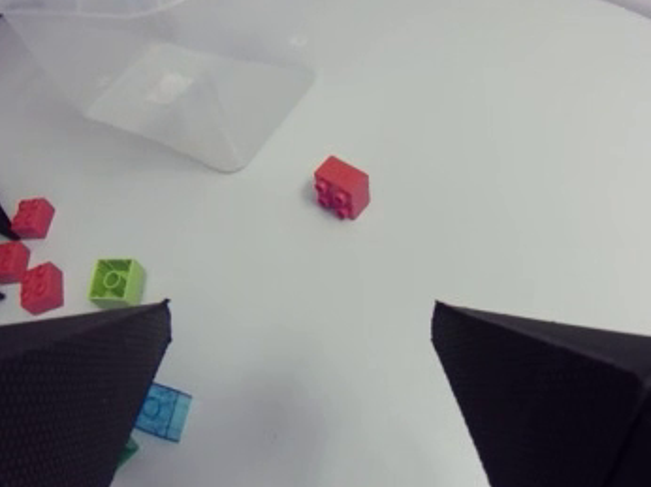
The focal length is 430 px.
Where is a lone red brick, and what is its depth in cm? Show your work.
Pixel: (343, 187)
Opposite edges: (315, 177), (368, 203)
Apparent span = sqrt((368 - 315)**2 + (203 - 177)**2) = 59 px
Physical span ~ 4.0 cm
Depth = focal length * physical span / apparent span = 430 * 4.0 / 59 = 29.2 cm
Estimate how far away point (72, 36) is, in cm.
26.7
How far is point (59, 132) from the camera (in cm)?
41.2
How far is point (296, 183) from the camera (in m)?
0.319
